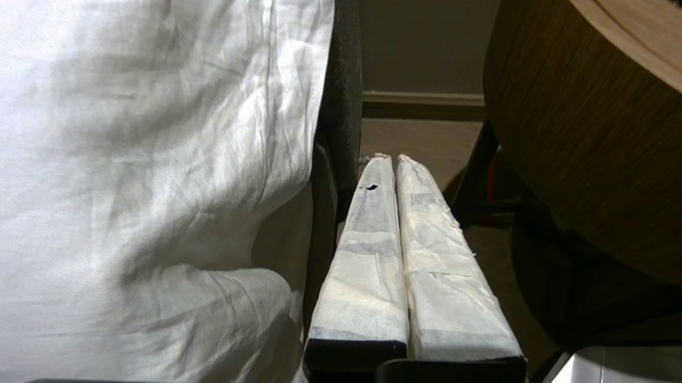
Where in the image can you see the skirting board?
(423, 103)

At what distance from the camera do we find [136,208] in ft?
0.510

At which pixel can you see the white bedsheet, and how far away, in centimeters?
(131, 145), 16.0 centimeters

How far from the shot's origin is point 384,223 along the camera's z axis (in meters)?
0.097

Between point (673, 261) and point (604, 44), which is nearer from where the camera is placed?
point (604, 44)

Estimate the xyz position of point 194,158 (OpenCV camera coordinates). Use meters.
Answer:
(-0.065, -0.015, 0.182)

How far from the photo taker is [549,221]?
68.4 centimetres

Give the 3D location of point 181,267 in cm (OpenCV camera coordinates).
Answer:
(-6.9, 3.3, 17.9)

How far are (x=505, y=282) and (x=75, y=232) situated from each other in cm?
69.3

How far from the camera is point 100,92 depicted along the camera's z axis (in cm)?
15.2

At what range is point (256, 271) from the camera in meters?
0.241

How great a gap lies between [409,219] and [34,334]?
135 millimetres

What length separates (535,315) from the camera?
66.3 centimetres

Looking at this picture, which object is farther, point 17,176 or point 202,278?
point 202,278

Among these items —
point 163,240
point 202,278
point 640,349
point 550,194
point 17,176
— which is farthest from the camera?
point 640,349

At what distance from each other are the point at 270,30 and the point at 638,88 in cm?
20.2

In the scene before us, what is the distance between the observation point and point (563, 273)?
2.144 feet

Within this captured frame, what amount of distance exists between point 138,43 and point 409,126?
75.3 cm

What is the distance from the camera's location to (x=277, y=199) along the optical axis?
22.8cm
